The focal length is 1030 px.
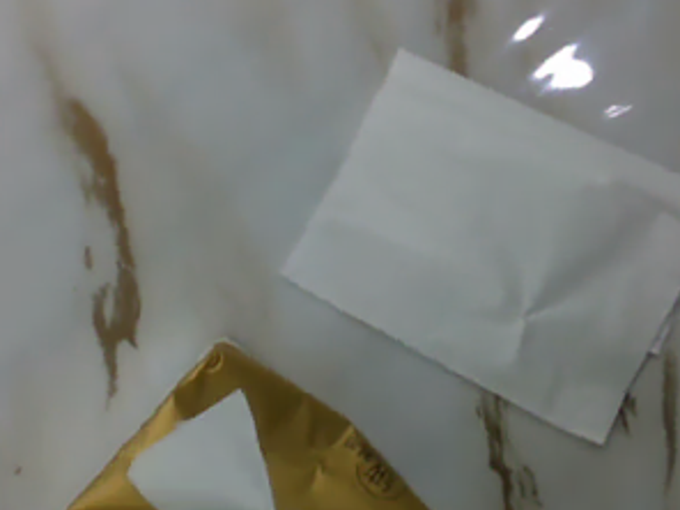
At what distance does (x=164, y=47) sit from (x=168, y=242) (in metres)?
0.072

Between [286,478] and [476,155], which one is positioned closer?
[286,478]

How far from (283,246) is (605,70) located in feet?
0.441

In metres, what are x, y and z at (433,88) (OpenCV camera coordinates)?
(0.034, -0.061, 0.380)

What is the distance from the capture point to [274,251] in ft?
1.236

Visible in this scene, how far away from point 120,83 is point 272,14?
6.1 cm

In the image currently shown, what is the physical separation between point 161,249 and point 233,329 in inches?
1.54

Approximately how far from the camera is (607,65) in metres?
0.385

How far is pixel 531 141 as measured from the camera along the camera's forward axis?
14.94 inches

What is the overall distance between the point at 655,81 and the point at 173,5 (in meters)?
0.179

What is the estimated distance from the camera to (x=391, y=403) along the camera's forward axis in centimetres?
37.6

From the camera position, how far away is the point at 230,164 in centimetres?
37.7

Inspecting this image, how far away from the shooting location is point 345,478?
0.334 m

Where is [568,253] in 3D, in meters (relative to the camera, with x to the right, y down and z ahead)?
(0.082, 0.000, 0.377)

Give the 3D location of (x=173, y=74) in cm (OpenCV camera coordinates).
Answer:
(-6.1, -6.6, 37.8)

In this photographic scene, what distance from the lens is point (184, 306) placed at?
375mm

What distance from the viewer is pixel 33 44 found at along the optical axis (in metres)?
0.376

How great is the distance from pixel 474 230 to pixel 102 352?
142 mm

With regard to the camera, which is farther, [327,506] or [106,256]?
[106,256]

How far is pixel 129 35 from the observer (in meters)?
0.378

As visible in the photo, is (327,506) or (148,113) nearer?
(327,506)
